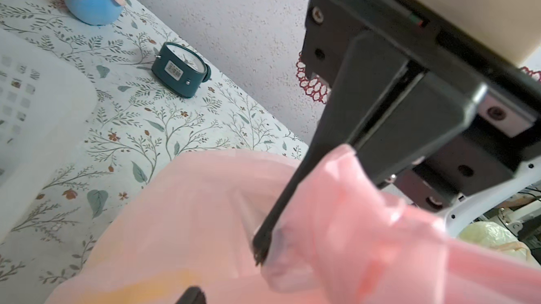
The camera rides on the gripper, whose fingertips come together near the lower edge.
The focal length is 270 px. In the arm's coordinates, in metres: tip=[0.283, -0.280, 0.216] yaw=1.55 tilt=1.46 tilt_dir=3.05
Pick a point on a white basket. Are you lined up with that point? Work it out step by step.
White basket: at (3, 103)
Going straight down, the gripper lands at: (287, 298)
Error right in the image ≈ -0.198 m
Error up in the image ≈ 0.165 m
Image right, in the arm's axes = (cos(yaw), sin(yaw)) = (cos(1.55), sin(1.55)) = (0.021, 1.000)
Image up, in the arm's axes = (-sin(yaw), cos(yaw)) = (-1.000, 0.021)
Move = error right × image right + error up × image up = -0.198 × (0.021, 1.000) + 0.165 × (-1.000, 0.021) = (-0.169, -0.195) m
Target = tip + move = (0.283, -0.280) + (-0.169, -0.195) = (0.114, -0.475) m
Length of the move = √((-0.169)² + (-0.195)²) = 0.258 m
Lined up (within 0.02 m)? 0.258 ≥ 0.02, so no
